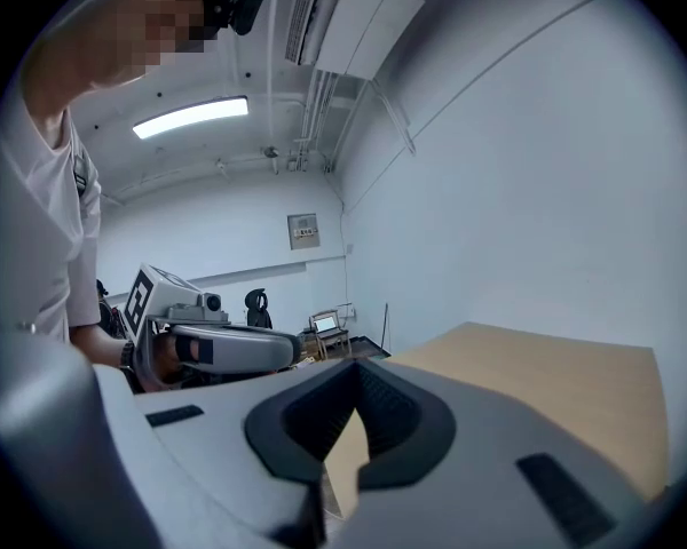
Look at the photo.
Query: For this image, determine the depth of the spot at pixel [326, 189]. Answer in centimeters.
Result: roughly 266.5 cm
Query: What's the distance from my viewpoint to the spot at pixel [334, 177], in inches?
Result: roughly 106.2 in
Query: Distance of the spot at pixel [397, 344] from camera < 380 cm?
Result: yep
